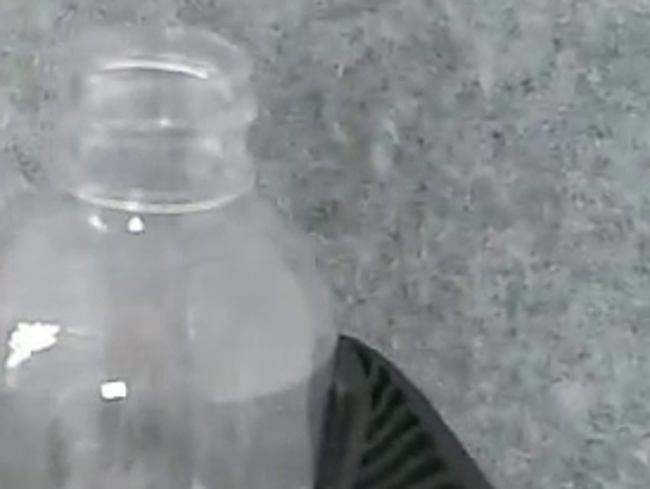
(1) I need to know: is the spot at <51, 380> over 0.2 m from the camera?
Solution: No.
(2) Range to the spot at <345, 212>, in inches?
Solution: Roughly 9.2 in from the viewpoint.
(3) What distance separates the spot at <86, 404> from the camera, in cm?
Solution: The spot at <86, 404> sits about 12.3 cm away.
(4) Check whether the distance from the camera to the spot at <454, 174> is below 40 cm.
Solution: Yes.
